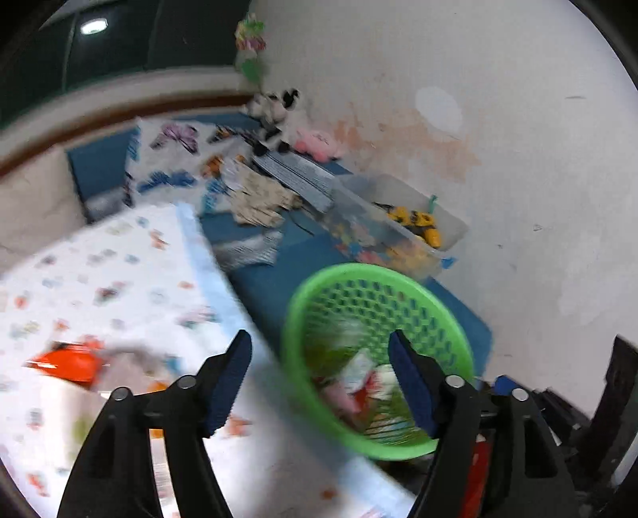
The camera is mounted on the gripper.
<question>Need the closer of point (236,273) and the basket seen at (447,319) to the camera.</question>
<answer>The basket seen at (447,319).</answer>
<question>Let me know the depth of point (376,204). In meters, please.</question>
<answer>0.857 m.</answer>
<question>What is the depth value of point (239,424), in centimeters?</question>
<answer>18.5 cm.</answer>
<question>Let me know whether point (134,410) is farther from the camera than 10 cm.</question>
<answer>No.</answer>
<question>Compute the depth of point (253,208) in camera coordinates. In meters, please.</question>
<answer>0.922 m.</answer>
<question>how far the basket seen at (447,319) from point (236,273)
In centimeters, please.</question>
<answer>58.2 cm.</answer>
